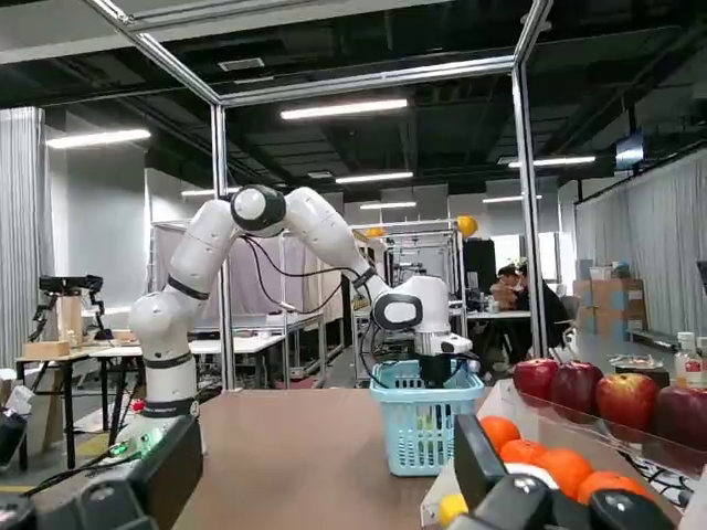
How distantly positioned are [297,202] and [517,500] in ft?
2.830

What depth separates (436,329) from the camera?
0.943m

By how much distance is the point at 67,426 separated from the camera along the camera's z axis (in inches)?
109.04

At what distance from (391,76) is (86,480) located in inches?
59.33

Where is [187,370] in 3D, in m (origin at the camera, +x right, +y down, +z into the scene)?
(-0.380, 0.235, 0.966)

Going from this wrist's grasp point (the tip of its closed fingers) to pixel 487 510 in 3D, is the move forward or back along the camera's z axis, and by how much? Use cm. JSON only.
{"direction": "back", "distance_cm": 6.8}

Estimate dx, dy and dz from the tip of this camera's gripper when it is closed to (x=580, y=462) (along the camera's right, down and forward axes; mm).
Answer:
(290, 189, 374)

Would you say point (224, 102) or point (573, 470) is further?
point (224, 102)

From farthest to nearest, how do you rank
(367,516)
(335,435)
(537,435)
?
(335,435)
(367,516)
(537,435)

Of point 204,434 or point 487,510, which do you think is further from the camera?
point 204,434

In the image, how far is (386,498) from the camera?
770mm

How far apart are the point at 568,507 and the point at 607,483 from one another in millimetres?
484

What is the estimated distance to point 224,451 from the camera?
101.7 cm

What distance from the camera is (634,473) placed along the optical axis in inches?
20.38

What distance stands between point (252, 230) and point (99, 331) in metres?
2.928

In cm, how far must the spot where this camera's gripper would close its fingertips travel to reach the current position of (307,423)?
110.8

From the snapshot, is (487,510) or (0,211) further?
(0,211)

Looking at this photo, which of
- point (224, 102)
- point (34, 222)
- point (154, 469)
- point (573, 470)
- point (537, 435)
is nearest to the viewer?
point (154, 469)

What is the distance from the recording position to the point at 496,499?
0.091 metres

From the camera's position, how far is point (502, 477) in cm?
10.1

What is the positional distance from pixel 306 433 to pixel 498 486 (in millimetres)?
1106

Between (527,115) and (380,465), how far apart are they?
1226 millimetres

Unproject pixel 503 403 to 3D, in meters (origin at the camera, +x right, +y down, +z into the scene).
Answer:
(0.250, 0.231, 0.718)

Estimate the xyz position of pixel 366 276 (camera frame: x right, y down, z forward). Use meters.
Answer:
(0.025, 0.022, 0.960)

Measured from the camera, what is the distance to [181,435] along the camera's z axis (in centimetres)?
12.7

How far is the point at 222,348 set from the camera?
1655mm

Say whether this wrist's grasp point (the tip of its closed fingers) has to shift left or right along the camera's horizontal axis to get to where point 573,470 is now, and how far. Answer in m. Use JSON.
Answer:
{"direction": "right", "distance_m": 0.275}
